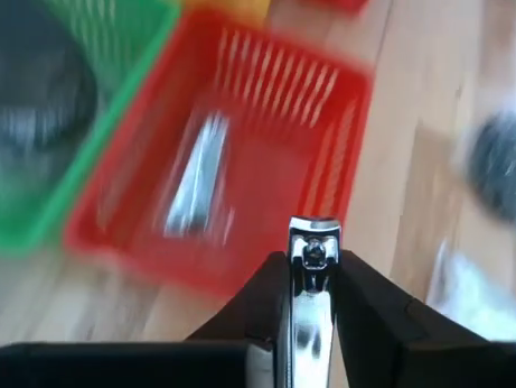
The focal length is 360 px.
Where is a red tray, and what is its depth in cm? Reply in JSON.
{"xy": [291, 94], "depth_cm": 24.2}
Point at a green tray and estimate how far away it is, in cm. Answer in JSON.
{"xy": [121, 28], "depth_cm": 22.3}
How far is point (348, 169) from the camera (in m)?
0.19
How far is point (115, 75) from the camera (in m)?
0.23
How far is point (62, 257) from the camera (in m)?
0.20
